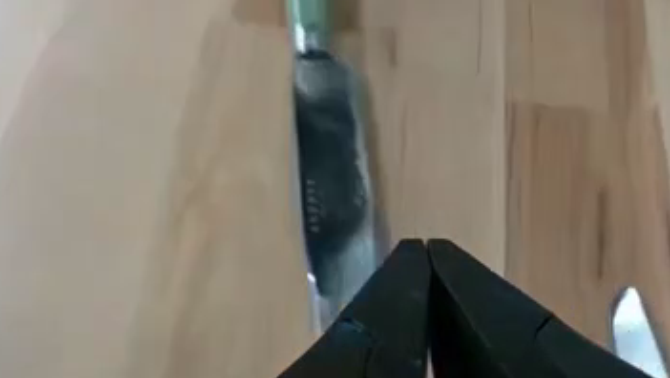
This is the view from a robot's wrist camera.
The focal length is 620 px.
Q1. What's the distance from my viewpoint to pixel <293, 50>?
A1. Somewhere near 0.182 meters.

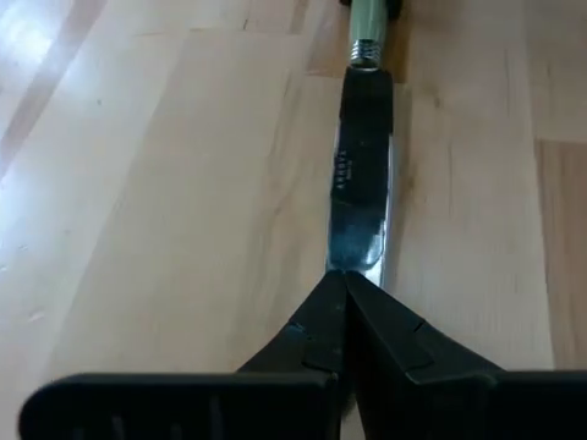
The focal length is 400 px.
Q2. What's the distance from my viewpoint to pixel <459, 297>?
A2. Somewhere near 0.110 meters.

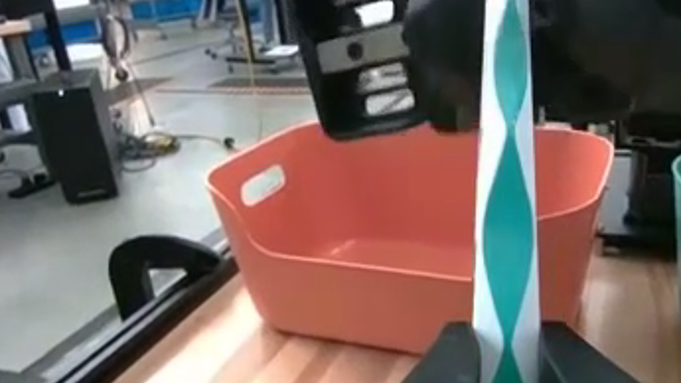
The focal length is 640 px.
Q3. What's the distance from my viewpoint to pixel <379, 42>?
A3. Somewhere near 0.210 meters.

